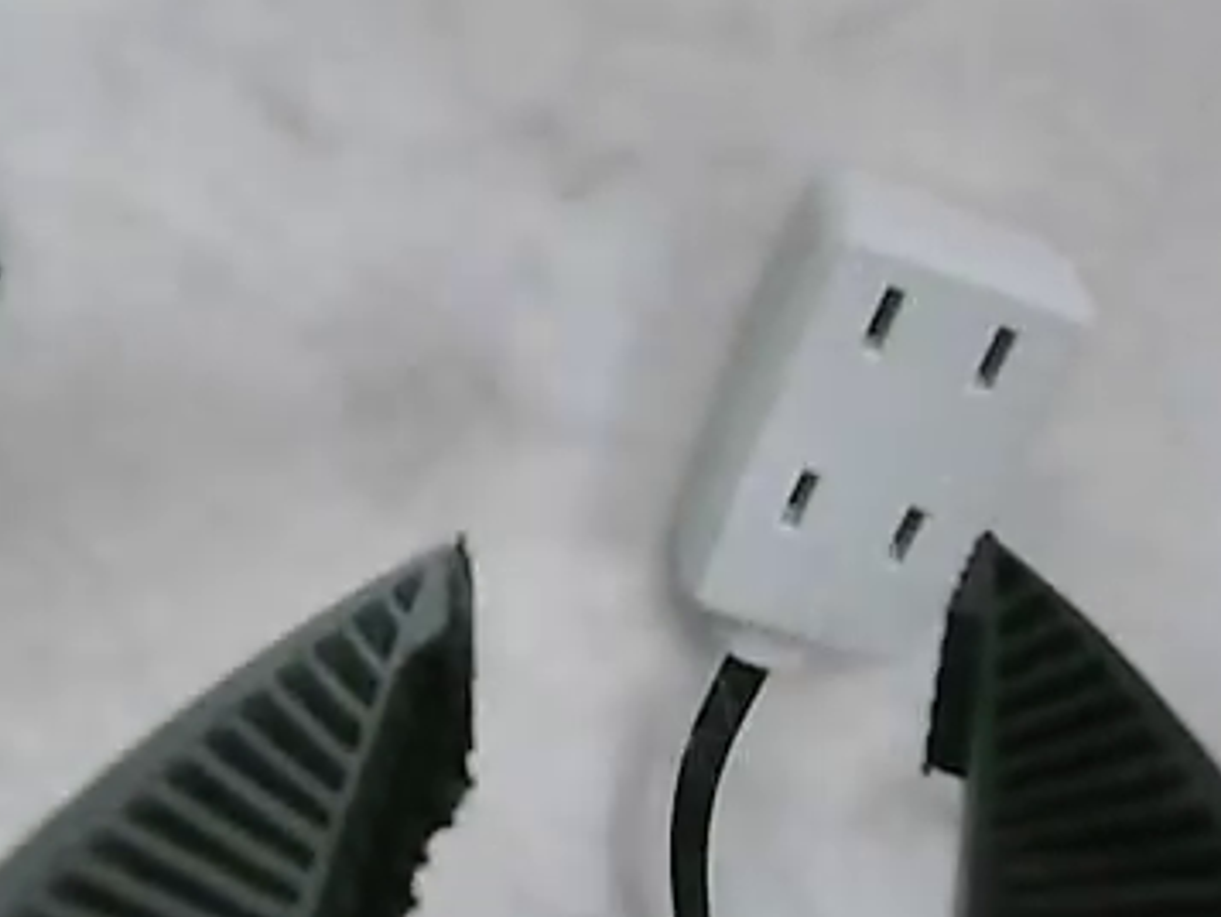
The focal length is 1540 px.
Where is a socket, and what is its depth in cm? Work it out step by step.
Location: (870, 419)
Opposite edges: (779, 635), (961, 218)
Apparent size = √((961 - 779)² + (635 - 218)²) = 455 px
True size ≈ 4.8 cm
Distance = focal length · true size / apparent size = 1540 · 4.8 / 455 = 16.2 cm
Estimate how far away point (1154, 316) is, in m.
0.172
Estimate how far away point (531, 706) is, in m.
0.193
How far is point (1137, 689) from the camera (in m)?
0.105
